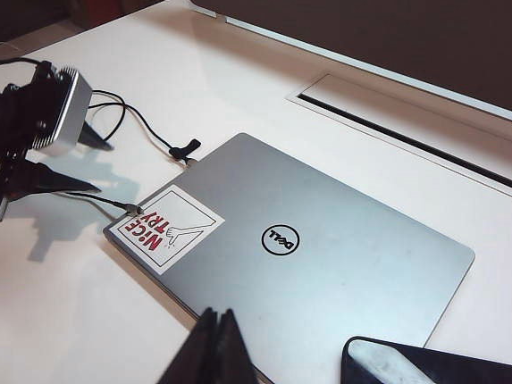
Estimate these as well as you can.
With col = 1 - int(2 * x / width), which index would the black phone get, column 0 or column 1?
column 0
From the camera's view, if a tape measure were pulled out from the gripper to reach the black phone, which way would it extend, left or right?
right
